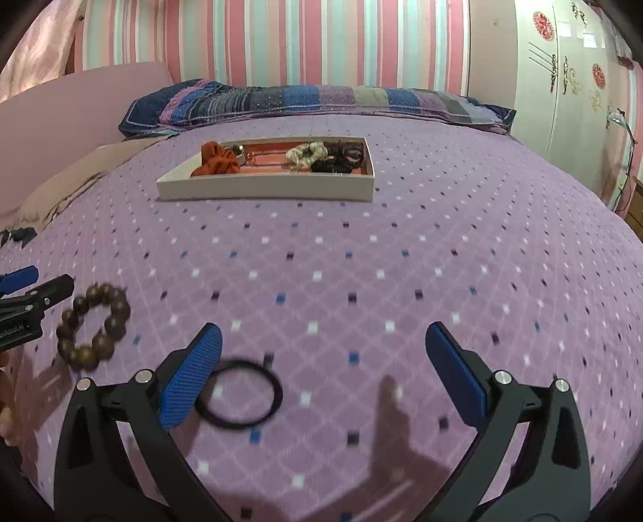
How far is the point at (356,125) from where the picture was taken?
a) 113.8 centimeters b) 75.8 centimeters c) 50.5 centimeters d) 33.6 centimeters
b) 75.8 centimeters

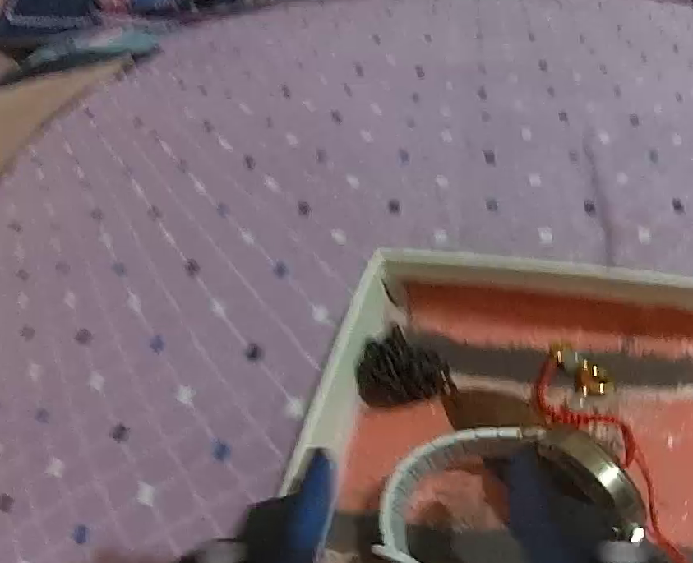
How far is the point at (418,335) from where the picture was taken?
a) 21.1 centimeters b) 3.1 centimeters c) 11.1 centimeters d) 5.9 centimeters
a) 21.1 centimeters

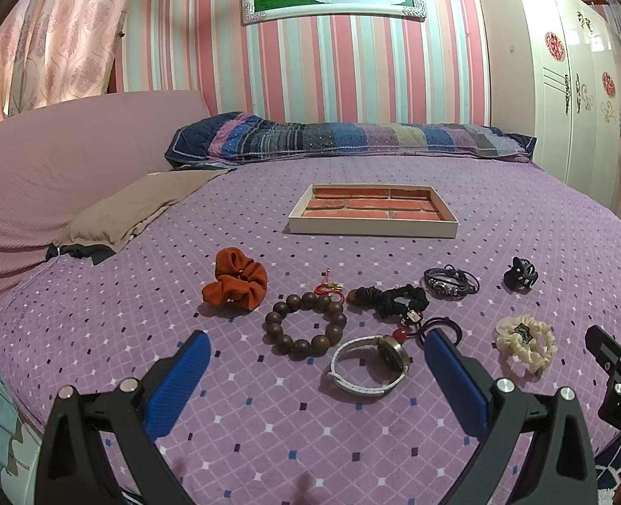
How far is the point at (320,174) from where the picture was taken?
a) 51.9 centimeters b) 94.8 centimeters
b) 94.8 centimeters

